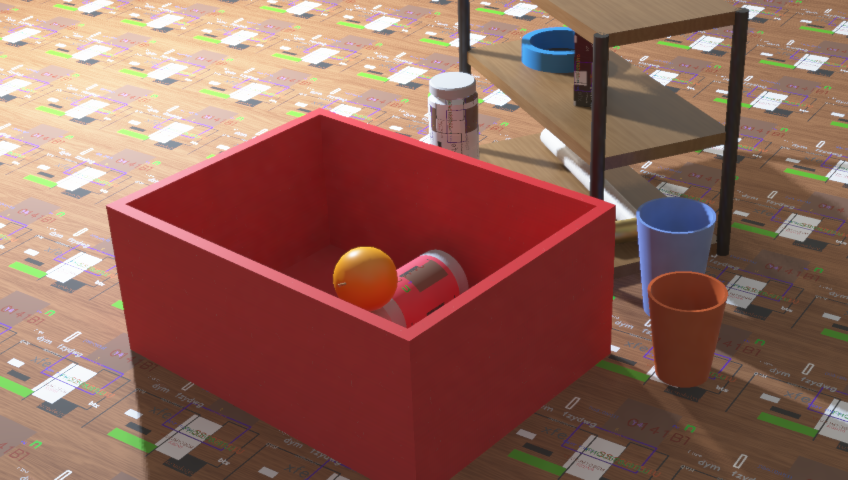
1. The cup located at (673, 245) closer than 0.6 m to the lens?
no
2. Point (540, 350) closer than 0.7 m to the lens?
no
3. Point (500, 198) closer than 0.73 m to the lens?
no
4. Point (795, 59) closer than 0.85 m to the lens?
no
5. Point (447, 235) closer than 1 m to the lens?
no
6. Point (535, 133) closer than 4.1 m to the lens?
yes
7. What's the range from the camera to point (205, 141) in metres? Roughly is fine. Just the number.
1.9
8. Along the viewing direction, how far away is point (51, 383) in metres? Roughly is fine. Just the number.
1.3
